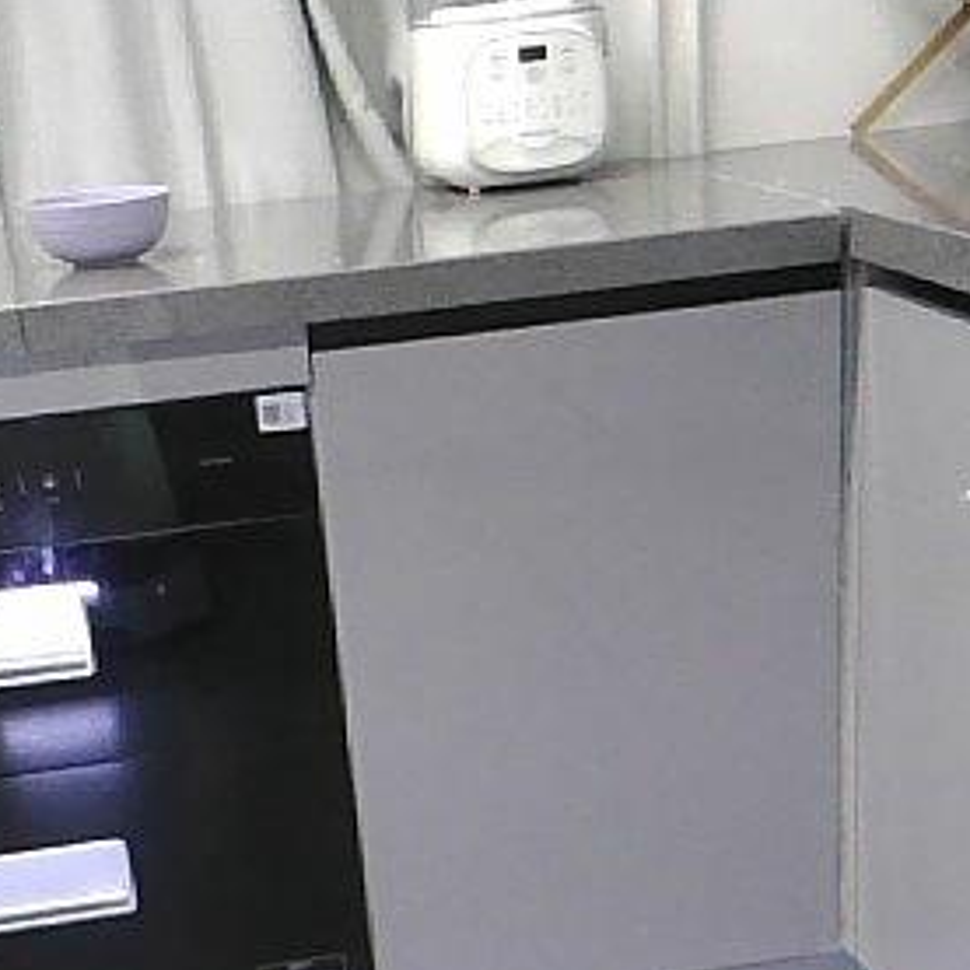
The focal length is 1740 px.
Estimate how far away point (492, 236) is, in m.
1.50
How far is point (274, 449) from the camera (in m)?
1.47
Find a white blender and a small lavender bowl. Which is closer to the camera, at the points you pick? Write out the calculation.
White blender: pixel (502, 64), depth: about 176.5 cm
Small lavender bowl: pixel (99, 225), depth: about 150.8 cm
Depths: 150.8 < 176.5
Answer: small lavender bowl
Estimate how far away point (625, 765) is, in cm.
163.1
